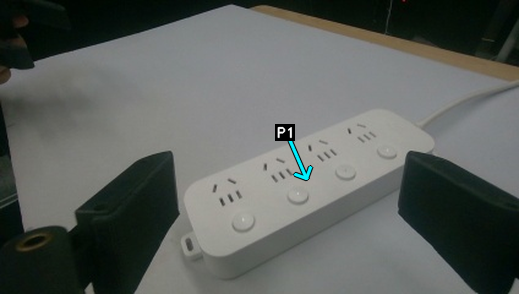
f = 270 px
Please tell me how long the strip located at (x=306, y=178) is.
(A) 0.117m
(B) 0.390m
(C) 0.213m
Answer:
C
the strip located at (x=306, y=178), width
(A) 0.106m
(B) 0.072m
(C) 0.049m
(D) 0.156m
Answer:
B
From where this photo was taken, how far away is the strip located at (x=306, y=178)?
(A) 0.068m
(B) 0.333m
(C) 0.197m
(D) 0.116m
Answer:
C
